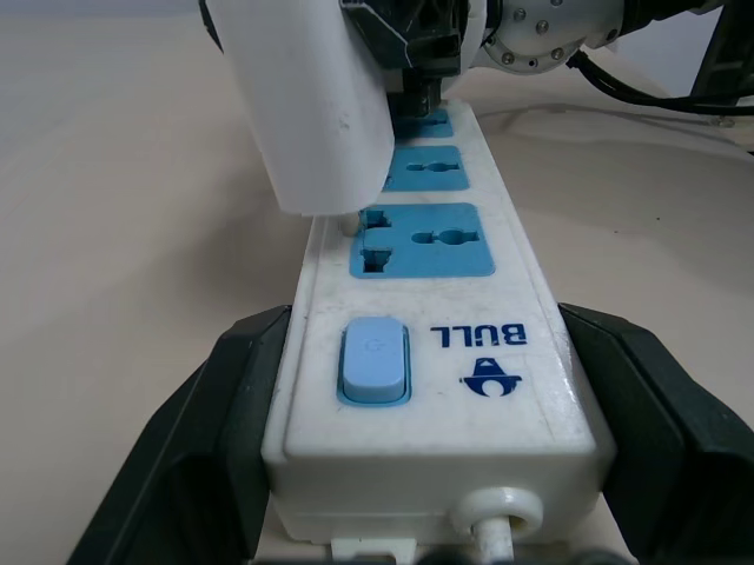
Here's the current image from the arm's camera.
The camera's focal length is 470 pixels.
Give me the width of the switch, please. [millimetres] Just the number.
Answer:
12
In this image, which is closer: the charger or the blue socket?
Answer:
charger
